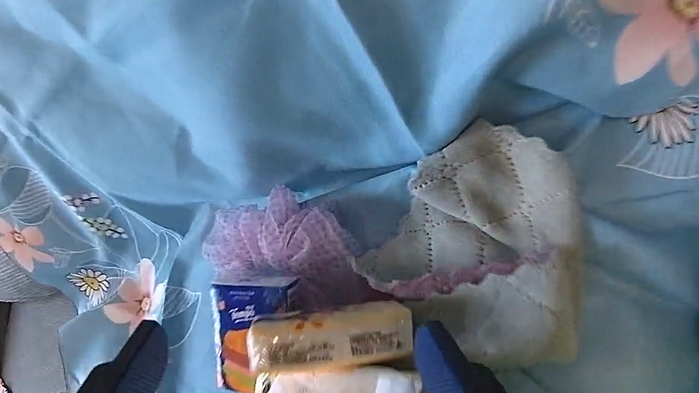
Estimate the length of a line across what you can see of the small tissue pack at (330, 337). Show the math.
Actual span ≈ 2.7 cm
Opposite edges: (326, 311), (335, 370)
Apparent span = √((335 − 326)² + (370 − 311)²) = 60 px
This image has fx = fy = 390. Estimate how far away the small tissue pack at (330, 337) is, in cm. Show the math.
Distance = focal length × actual span / apparent span = 390 × 2.7 / 60 = 17.6 cm
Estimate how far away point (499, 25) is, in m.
0.114
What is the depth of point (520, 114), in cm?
16.1
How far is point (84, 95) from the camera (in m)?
0.214
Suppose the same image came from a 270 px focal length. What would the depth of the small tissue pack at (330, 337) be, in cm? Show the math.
Distance = focal length × actual span / apparent span = 270 × 2.7 / 60 = 12.2 cm
